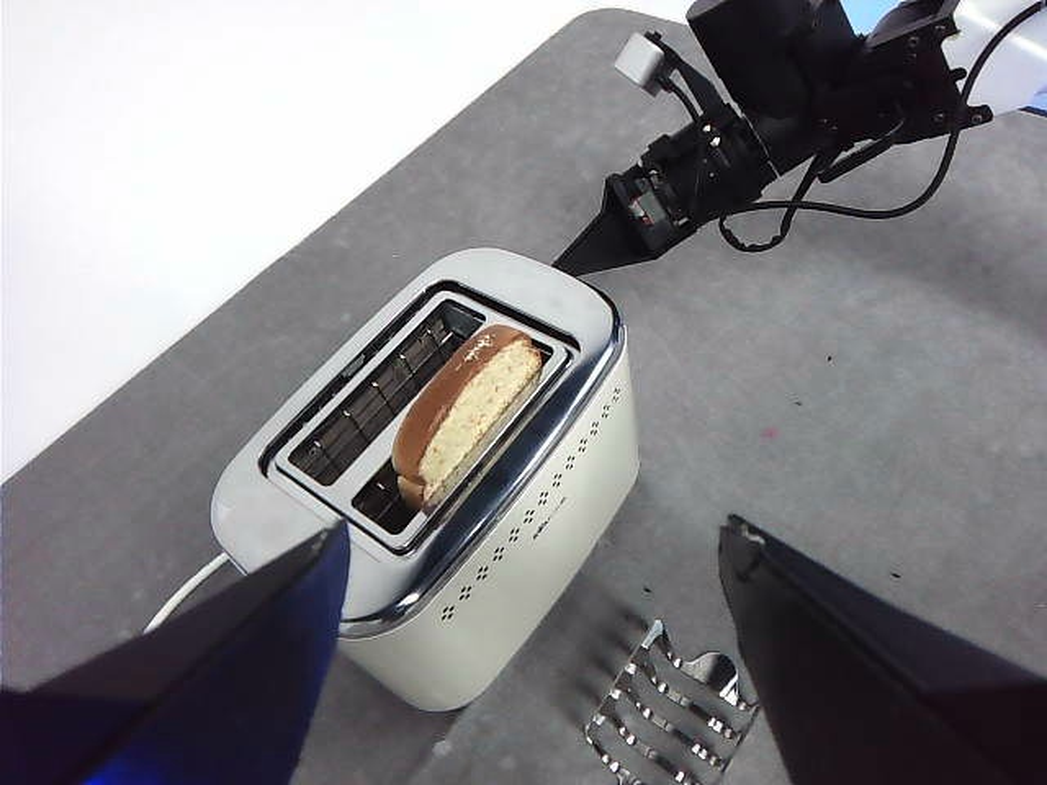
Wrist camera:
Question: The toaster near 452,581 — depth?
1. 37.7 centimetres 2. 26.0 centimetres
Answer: 1

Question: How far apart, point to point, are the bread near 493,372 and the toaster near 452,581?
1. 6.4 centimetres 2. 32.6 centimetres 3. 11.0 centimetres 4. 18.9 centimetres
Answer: 3

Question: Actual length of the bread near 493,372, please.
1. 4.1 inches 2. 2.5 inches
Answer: 1

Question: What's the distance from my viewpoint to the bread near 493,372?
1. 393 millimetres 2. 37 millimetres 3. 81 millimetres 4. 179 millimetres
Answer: 1

